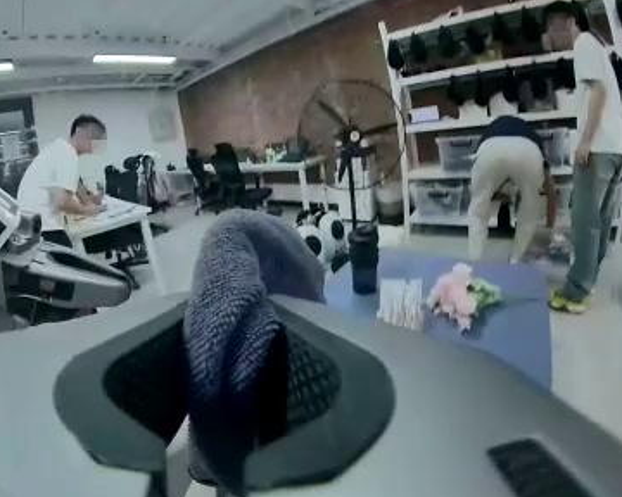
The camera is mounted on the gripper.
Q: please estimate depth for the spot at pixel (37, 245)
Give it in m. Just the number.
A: 0.19
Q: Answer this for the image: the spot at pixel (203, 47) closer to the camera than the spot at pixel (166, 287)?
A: no
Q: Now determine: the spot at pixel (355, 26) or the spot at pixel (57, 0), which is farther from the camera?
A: spot at pixel (355, 26)
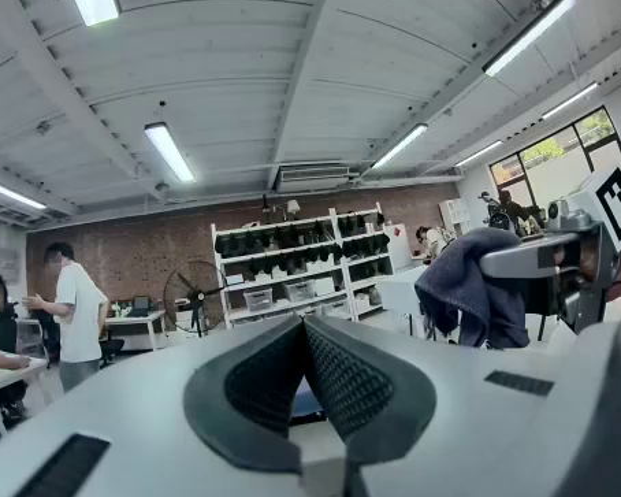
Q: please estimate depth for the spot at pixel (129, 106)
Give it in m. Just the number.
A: 1.26
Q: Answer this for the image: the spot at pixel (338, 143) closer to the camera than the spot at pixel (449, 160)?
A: yes
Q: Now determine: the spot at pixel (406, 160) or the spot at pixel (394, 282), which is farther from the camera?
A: spot at pixel (406, 160)
